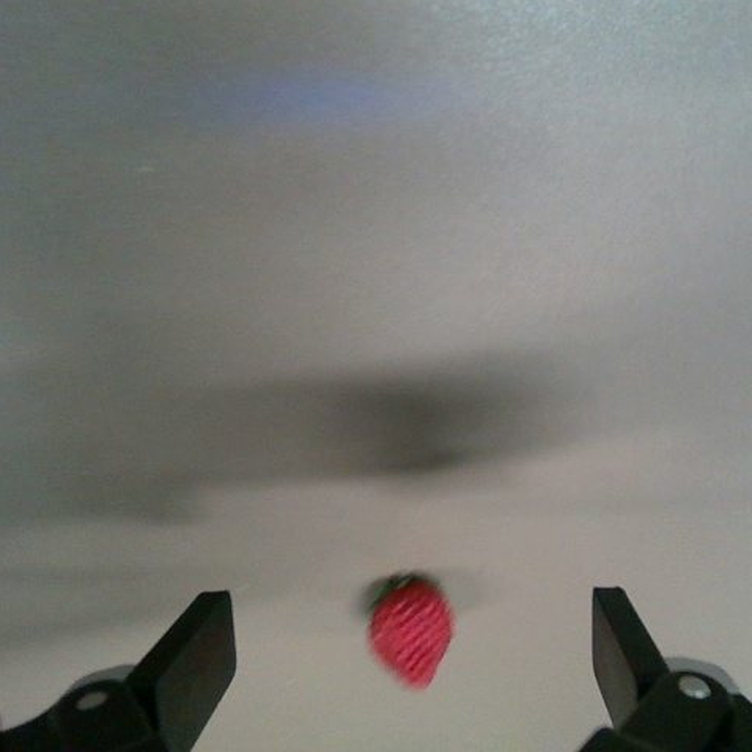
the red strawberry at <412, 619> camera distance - 21.7 centimeters
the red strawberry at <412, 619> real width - 3.0 centimeters
